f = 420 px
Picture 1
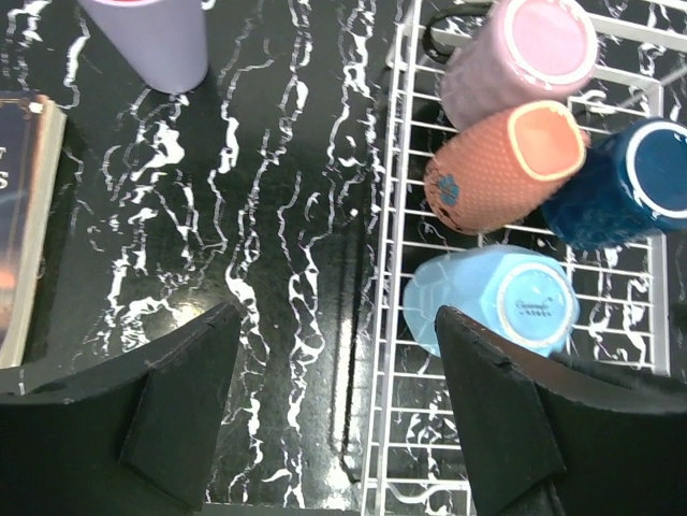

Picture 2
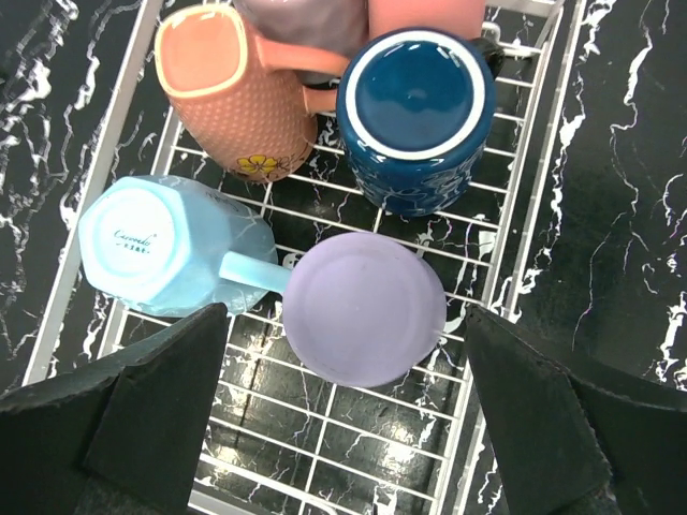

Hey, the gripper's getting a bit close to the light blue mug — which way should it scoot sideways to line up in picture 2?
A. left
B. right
A. left
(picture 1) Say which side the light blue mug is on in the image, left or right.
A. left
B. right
B. right
